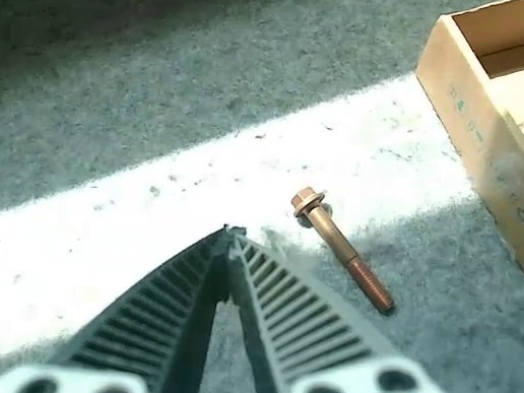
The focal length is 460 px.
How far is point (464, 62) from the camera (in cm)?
24.0
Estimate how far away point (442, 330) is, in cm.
22.6
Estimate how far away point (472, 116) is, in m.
0.24
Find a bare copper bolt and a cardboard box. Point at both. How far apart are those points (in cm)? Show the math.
Bare copper bolt: at (307, 202), depth ≈ 24.5 cm
Cardboard box: at (494, 61), depth ≈ 30.2 cm
Offset in the image plane ≈ 15.8 cm
Depth offset = 30.2 - 24.5 = 5.7 cm
Total distance = √(offset in the image plane² + depth offset²) = √(15.8² + 5.7²) = 16.8 cm
